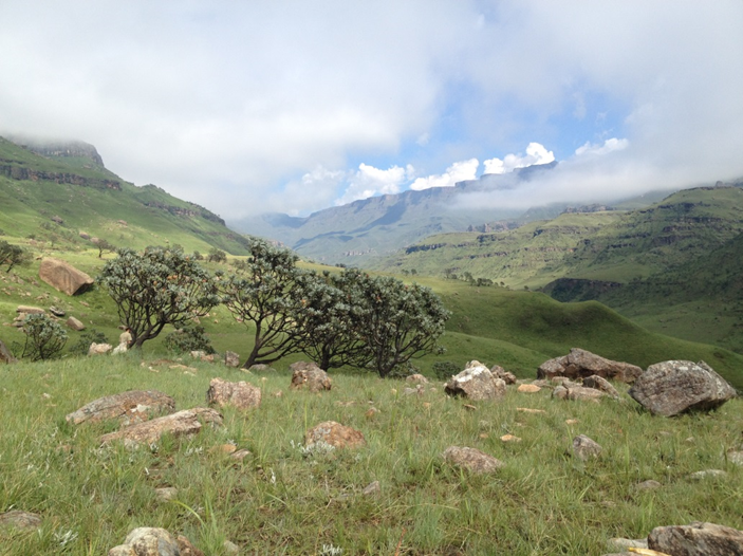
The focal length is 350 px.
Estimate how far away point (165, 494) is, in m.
4.230
